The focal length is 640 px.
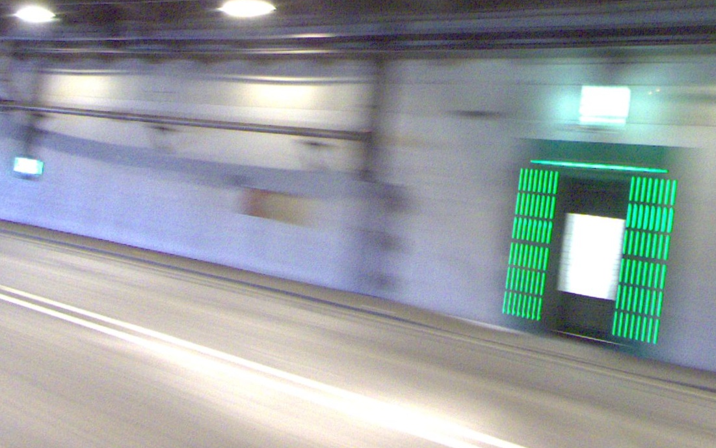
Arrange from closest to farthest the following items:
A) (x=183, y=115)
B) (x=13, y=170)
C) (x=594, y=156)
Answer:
(x=594, y=156), (x=183, y=115), (x=13, y=170)

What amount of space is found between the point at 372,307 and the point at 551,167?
3.31 m

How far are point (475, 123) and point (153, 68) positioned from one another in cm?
775

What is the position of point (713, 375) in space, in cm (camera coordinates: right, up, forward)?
(436, -179, 756)

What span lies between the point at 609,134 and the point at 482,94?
2.11 meters

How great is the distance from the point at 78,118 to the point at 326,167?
7088 millimetres

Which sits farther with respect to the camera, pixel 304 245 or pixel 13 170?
pixel 13 170

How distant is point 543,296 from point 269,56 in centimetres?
660

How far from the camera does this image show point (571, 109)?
908 cm

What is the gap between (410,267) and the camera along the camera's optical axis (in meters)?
10.4

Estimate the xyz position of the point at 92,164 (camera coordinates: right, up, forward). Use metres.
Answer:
(-5.93, 1.29, 14.97)

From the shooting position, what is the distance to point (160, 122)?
13.3 m

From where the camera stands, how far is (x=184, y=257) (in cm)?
1327

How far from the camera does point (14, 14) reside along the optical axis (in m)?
14.3

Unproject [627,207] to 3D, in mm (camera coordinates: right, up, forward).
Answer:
(4078, 244, 9406)

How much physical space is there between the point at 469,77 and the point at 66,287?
6.48m

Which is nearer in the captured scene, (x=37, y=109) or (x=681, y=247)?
(x=681, y=247)

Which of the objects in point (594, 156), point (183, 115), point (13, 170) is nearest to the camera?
point (594, 156)

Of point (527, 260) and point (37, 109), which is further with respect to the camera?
point (37, 109)

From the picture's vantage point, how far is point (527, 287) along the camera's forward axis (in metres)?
9.24

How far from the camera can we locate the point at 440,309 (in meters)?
10.1

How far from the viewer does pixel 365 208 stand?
11.0m

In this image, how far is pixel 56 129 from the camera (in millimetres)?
15655
